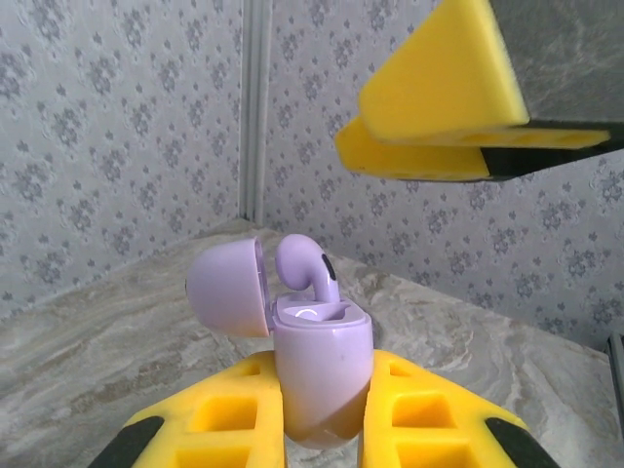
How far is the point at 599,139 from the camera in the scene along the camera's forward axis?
0.10m

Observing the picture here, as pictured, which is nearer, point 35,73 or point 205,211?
point 35,73

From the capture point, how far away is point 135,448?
0.180 ft

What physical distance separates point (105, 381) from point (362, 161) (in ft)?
1.37

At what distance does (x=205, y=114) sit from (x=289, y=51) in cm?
20.4

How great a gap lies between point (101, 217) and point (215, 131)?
0.28m

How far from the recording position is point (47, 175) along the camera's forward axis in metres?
0.51

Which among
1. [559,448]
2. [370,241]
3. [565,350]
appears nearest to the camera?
[559,448]

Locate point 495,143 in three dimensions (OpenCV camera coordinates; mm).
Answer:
(48, -24, 102)

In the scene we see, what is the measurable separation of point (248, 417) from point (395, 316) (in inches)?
21.34

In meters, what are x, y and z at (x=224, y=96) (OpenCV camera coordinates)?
(-0.181, -0.273, 0.750)

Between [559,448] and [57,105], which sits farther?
[57,105]

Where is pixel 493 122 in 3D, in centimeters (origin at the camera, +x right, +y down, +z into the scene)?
(3.9, -2.5, 8.4)

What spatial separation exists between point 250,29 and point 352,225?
434 mm

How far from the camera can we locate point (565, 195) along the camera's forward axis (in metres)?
0.58

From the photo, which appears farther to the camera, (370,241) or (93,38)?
(370,241)

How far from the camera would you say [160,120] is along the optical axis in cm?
63.9

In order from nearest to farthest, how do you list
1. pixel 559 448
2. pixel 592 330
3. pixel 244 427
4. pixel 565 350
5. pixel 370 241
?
pixel 244 427 < pixel 559 448 < pixel 565 350 < pixel 592 330 < pixel 370 241

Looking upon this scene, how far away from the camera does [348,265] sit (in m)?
0.71

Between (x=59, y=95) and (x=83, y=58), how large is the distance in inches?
2.33

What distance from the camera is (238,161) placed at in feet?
2.76

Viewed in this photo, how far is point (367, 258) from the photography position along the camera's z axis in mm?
802

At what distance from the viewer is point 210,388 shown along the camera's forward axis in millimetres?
71
